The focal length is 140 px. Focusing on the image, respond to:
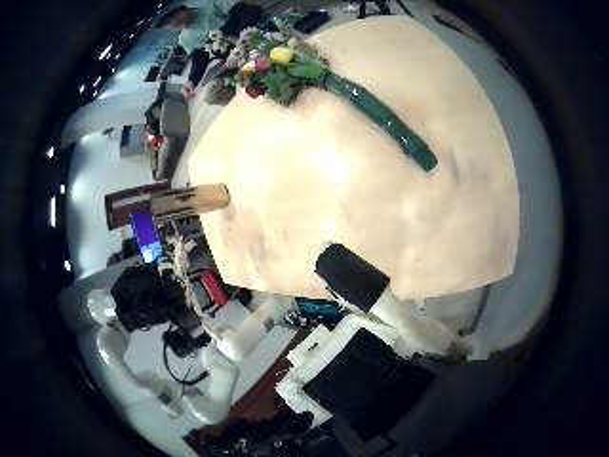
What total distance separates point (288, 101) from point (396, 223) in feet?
1.32

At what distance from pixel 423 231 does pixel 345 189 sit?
191 mm

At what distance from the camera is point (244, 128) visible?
403mm

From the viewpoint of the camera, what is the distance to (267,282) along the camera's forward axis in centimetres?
54.1

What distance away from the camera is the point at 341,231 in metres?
0.34

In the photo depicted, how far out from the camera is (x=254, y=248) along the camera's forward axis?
52.4 cm

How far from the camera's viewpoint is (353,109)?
0.806ft

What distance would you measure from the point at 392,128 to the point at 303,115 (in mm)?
215

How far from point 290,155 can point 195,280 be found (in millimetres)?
2086

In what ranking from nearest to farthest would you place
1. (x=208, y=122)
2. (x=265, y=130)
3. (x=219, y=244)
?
1. (x=265, y=130)
2. (x=219, y=244)
3. (x=208, y=122)

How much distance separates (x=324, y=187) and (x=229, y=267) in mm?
626

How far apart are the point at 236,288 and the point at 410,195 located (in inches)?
86.12

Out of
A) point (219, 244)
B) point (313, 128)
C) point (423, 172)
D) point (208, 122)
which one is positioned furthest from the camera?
point (208, 122)

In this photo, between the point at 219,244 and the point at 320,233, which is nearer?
the point at 320,233

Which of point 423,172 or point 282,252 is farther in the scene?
point 282,252

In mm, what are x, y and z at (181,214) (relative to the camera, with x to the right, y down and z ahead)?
(-383, -36, 378)

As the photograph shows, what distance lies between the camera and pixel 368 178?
0.28m

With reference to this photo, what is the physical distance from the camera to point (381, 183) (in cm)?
26.5

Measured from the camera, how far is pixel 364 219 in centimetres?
30.2

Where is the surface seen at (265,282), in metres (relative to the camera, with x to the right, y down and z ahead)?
(-0.143, 0.231, 0.549)

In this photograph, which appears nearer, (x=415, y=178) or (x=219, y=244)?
(x=415, y=178)

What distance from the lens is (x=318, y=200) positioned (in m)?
0.35

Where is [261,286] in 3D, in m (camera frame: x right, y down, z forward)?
(-0.167, 0.259, 0.572)
